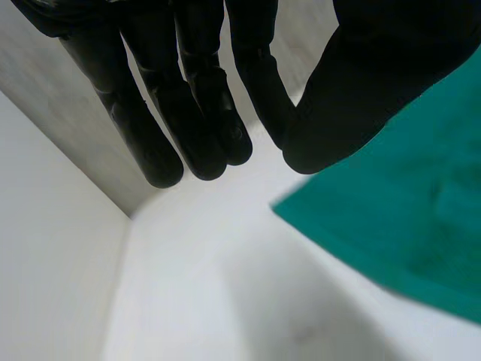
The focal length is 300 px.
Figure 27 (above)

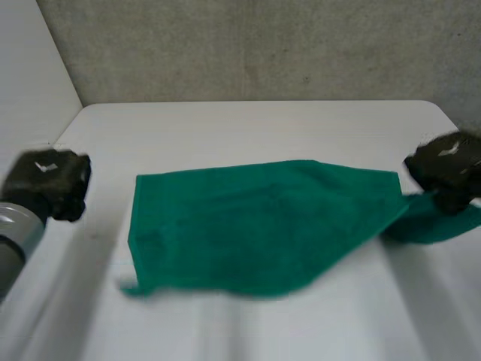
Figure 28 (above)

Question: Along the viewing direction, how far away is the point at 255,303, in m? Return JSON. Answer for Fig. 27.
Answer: {"result_m": 0.30}

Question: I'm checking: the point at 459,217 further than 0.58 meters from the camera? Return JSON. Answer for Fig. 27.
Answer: {"result": false}

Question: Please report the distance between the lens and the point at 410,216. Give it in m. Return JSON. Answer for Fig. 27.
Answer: {"result_m": 0.27}

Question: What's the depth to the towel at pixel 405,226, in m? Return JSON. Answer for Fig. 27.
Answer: {"result_m": 0.27}

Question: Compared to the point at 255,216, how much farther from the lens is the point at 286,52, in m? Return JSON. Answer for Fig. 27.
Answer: {"result_m": 0.30}

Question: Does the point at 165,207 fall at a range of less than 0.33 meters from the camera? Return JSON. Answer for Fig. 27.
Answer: {"result": false}

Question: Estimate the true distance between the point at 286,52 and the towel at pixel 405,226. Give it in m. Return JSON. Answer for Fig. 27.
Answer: {"result_m": 0.58}

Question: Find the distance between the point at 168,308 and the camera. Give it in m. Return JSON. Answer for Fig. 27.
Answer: {"result_m": 0.38}

